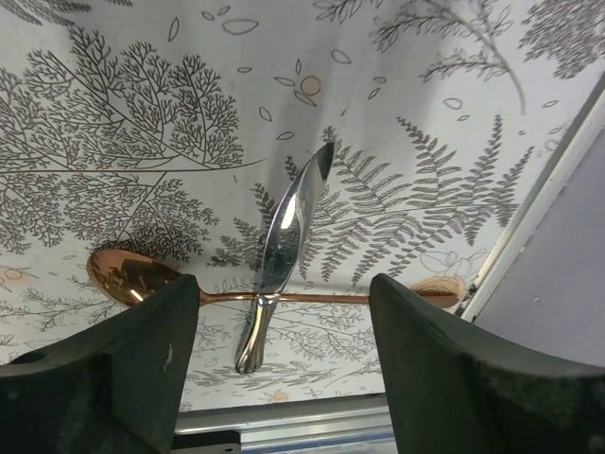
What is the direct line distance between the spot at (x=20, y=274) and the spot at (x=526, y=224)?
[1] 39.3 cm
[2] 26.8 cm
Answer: [2] 26.8 cm
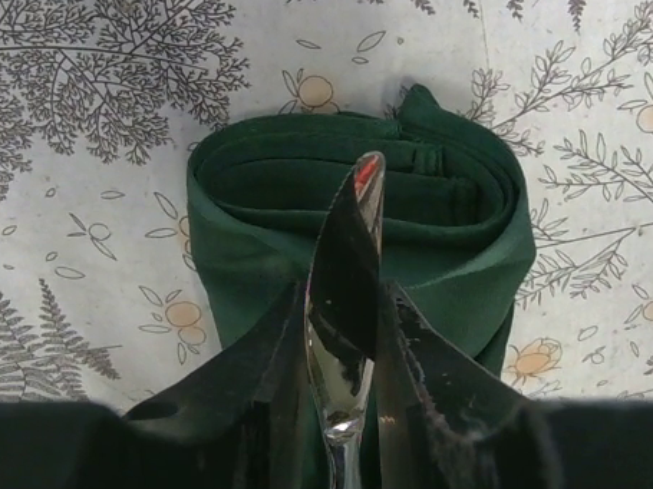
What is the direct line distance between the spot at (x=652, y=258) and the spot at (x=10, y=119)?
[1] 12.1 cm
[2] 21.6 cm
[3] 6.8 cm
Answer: [2] 21.6 cm
